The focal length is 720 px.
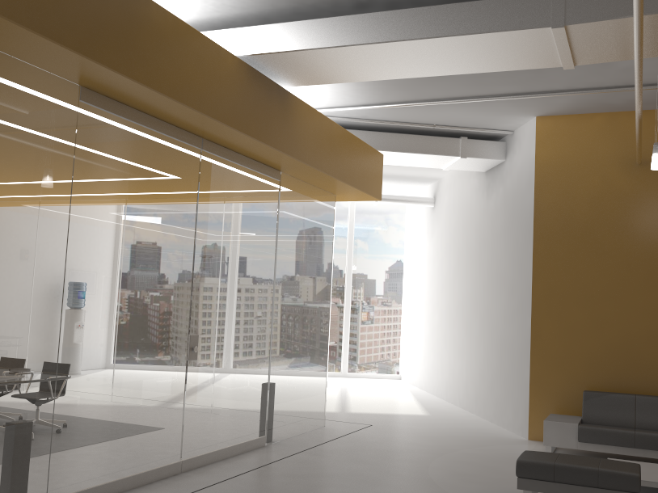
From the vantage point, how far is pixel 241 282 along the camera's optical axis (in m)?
7.92

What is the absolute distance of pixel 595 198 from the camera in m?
9.71

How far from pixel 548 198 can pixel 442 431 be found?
3.59 m

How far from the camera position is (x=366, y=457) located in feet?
26.5

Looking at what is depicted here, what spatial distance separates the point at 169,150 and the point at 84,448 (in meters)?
2.73

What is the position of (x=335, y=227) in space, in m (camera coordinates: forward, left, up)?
(17.85, -0.17, 0.47)

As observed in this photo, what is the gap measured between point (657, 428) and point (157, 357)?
19.9 feet

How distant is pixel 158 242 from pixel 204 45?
1.81 m

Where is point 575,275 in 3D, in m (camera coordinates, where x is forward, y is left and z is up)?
(9.71, -3.35, -0.39)

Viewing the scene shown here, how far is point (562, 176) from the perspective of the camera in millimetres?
9911

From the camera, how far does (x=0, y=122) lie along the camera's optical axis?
16.1ft

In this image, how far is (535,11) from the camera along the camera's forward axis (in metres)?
5.89

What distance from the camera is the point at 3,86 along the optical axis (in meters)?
4.94

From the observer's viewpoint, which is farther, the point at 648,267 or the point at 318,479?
the point at 648,267

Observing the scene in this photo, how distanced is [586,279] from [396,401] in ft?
16.2

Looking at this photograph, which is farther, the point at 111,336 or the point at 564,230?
the point at 564,230

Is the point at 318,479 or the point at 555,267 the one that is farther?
the point at 555,267

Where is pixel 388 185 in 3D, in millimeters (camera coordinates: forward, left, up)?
(16214, -1346, 1380)

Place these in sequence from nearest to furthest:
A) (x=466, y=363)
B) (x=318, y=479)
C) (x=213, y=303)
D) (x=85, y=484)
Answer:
(x=85, y=484) → (x=318, y=479) → (x=213, y=303) → (x=466, y=363)

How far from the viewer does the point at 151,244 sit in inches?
254

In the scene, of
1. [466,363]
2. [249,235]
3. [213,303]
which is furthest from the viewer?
[466,363]

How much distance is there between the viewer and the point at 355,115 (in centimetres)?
1054

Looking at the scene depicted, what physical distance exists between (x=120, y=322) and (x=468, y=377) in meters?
7.80
